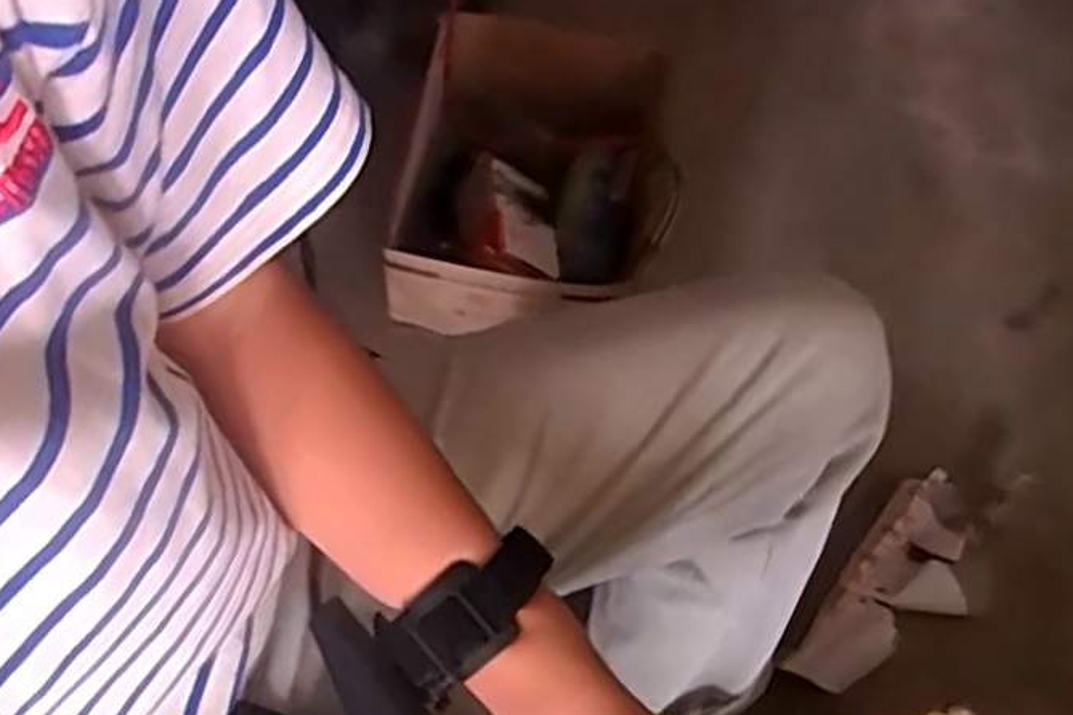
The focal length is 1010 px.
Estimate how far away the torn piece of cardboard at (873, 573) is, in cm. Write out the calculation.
Edges: (946, 472), (810, 683)
Actual size: about 24.2 cm
Apparent size = sqrt((946 - 810)^2 + (683 - 472)^2) = 251 px
Depth = focal length * actual size / apparent size = 1010 * 24.2 / 251 = 97.4 cm
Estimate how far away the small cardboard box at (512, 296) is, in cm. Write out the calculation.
Edges: (459, 12), (459, 336)
Actual size: about 33.5 cm
Apparent size = 336 - 12 = 324 px
Depth = focal length * actual size / apparent size = 1010 * 33.5 / 324 = 104.4 cm
